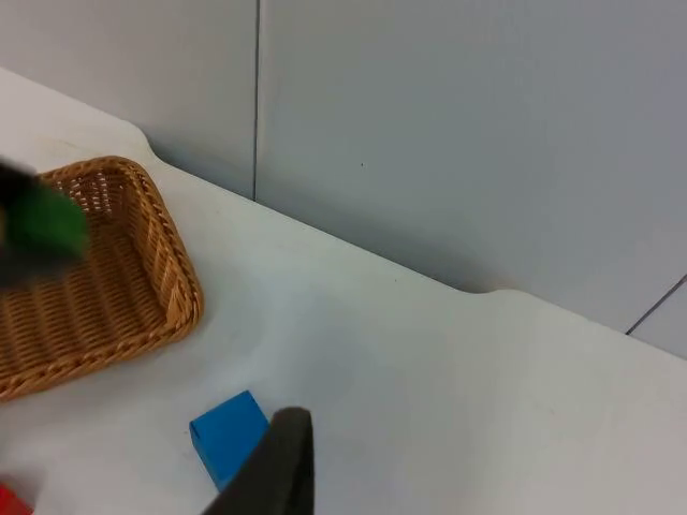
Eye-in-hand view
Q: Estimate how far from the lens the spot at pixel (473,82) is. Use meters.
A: Roughly 0.477 meters.
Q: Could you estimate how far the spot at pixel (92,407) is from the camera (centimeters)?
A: Roughly 52.3 centimeters.
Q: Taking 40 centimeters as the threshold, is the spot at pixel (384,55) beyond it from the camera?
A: Yes.
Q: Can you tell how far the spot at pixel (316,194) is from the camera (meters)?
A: Roughly 0.660 meters.
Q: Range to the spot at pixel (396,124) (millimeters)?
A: Roughly 542 millimeters.
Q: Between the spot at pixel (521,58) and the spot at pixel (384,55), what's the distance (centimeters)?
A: Roughly 10.2 centimeters.
